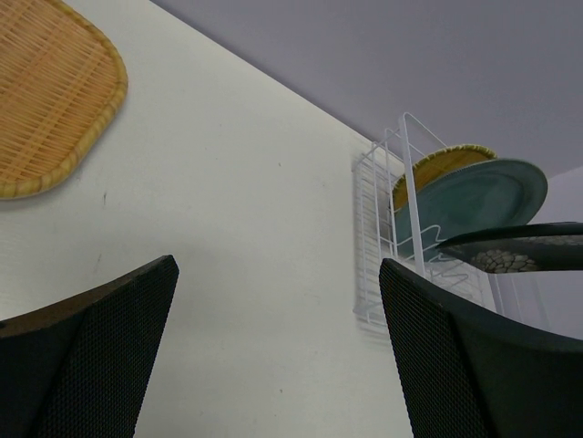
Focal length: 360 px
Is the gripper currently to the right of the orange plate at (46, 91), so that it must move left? yes
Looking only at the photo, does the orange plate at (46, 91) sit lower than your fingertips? No.
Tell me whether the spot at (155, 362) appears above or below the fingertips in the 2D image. The spot at (155, 362) appears below the fingertips in the 2D image.
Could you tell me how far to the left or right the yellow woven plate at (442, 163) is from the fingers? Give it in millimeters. Roughly 220 millimeters to the right.
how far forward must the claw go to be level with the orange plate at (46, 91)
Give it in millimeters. About 182 millimeters along the axis.
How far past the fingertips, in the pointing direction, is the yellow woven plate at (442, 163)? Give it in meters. Close to 0.310 meters.
